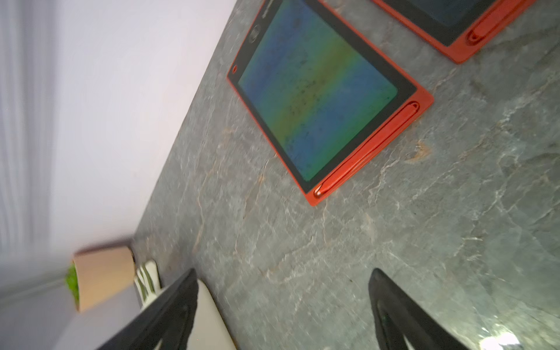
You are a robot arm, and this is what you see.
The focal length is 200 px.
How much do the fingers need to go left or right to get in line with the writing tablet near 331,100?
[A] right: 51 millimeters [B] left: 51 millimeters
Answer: [A]
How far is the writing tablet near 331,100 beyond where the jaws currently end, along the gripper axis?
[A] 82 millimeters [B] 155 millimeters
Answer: [B]
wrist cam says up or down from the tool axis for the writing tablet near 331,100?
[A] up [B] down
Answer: [A]
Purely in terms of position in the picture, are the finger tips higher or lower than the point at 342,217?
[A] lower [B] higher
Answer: [A]
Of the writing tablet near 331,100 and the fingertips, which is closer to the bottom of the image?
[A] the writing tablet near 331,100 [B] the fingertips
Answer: [B]
